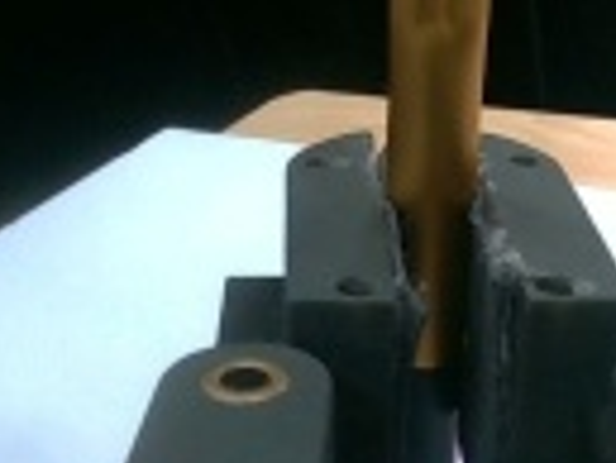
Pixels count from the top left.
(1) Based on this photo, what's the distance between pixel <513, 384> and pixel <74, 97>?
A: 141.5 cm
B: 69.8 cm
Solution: A
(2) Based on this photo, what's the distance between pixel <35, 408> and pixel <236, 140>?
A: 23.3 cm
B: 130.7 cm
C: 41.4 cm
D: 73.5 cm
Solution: A
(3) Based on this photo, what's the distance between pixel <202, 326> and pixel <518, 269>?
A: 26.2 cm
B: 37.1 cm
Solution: B
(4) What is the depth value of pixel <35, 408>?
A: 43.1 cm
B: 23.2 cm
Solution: A
